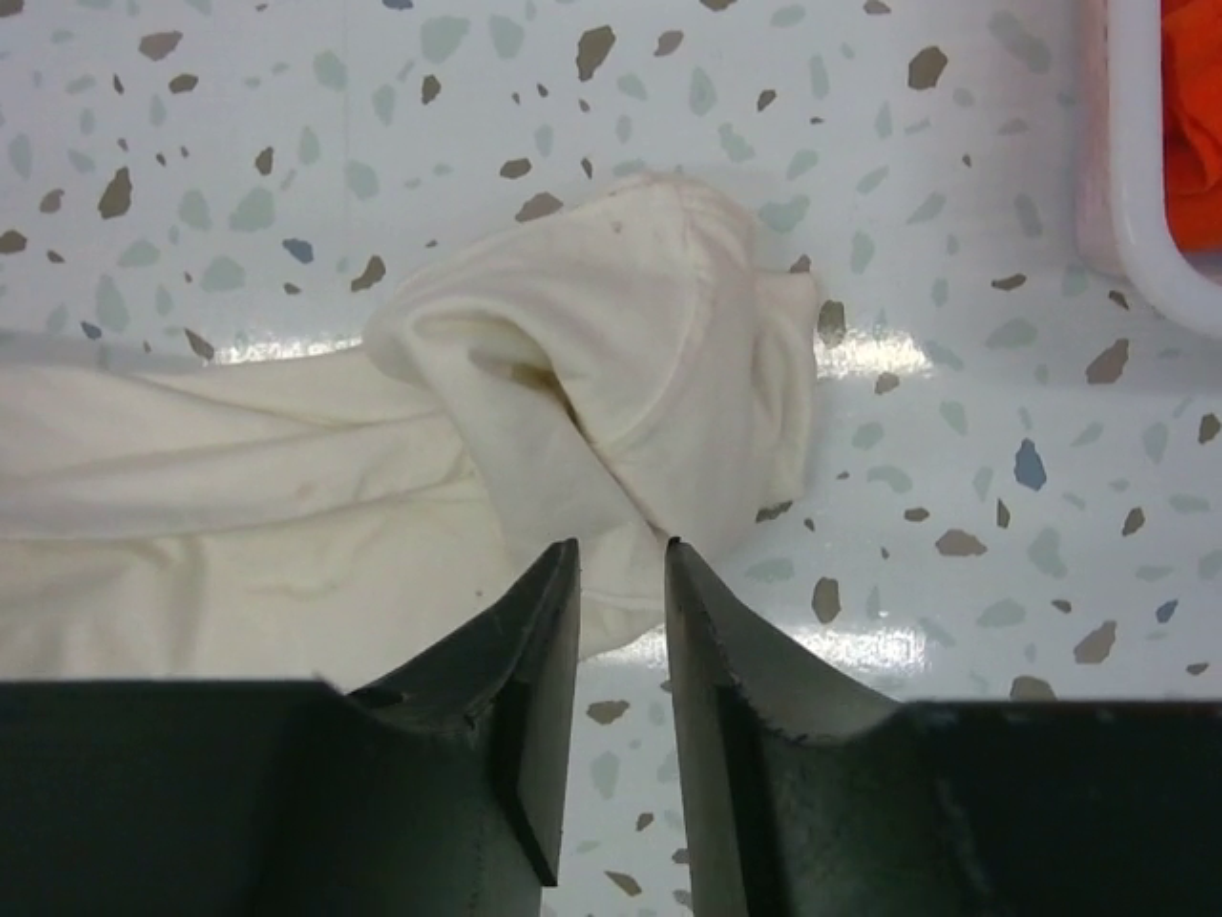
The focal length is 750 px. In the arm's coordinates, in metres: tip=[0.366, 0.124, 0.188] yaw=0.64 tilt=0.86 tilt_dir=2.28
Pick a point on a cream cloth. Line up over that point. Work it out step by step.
Cream cloth: pixel (596, 377)
Spot straight below the gripper: (648, 519)
Error right in the picture ≈ -0.016 m
Error up in the picture ≈ 0.046 m
Picture right, in the arm's axes = (cos(yaw), sin(yaw)) = (cos(0.64), sin(0.64)) = (0.802, 0.597)
Picture up, in the arm's axes = (-sin(yaw), cos(yaw)) = (-0.597, 0.802)
Move = error right × picture right + error up × picture up = -0.016 × (0.802, 0.597) + 0.046 × (-0.597, 0.802) = (-0.040, 0.027) m
New position = tip + move = (0.366, 0.124) + (-0.040, 0.027) = (0.326, 0.151) m
Length of the move = √((-0.040)² + 0.027²) = 0.048 m
Lined up before the move (within 0.02 m)? 0.048 ≥ 0.02, so no
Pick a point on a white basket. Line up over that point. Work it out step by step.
White basket: pixel (1127, 239)
Spot straight below the gripper: (648, 519)
Error right in the picture ≈ 0.139 m
Error up in the picture ≈ 0.082 m
Picture right, in the arm's axes = (cos(yaw), sin(yaw)) = (cos(0.64), sin(0.64)) = (0.802, 0.597)
Picture up, in the arm's axes = (-sin(yaw), cos(yaw)) = (-0.597, 0.802)
Move = error right × picture right + error up × picture up = 0.139 × (0.802, 0.597) + 0.082 × (-0.597, 0.802) = (0.063, 0.149) m
New position = tip + move = (0.366, 0.124) + (0.063, 0.149) = (0.429, 0.273) m
Length of the move = √(0.063² + 0.149²) = 0.162 m
Lined up before the move (within 0.02 m)? 0.162 ≥ 0.02, so no
